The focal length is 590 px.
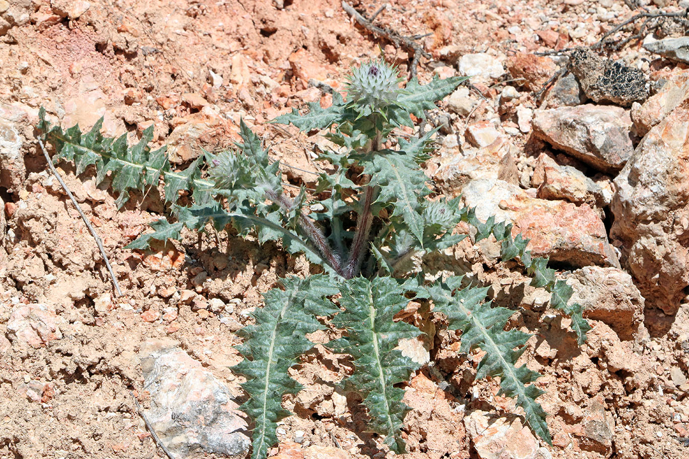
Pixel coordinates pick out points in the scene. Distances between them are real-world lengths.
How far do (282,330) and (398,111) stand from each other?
55.7 inches

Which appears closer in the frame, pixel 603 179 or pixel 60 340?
pixel 60 340

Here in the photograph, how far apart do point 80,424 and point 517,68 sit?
4235mm

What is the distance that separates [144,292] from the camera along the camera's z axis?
149 inches

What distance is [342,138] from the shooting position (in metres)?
3.62

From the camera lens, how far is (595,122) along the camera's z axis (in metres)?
4.36

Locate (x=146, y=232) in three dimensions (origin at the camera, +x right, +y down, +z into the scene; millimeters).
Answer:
(-1321, 17, 3952)

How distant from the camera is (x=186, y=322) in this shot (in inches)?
146

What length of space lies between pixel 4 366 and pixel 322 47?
3.59m

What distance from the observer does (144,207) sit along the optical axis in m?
4.08

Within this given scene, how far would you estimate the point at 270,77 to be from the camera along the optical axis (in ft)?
16.6

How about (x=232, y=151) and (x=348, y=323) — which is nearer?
(x=348, y=323)

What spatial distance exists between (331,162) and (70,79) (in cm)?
206

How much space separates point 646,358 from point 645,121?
1.66 meters

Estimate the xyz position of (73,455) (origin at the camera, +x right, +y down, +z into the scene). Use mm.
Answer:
(-1391, 1160, 3042)

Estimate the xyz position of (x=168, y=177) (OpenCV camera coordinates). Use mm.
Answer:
(-1190, -354, 4010)

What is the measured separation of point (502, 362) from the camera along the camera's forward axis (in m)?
3.33

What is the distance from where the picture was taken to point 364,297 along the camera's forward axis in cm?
350

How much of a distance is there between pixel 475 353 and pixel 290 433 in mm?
1264

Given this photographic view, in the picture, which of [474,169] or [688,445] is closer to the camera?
[688,445]

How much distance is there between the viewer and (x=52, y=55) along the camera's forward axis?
14.4 ft
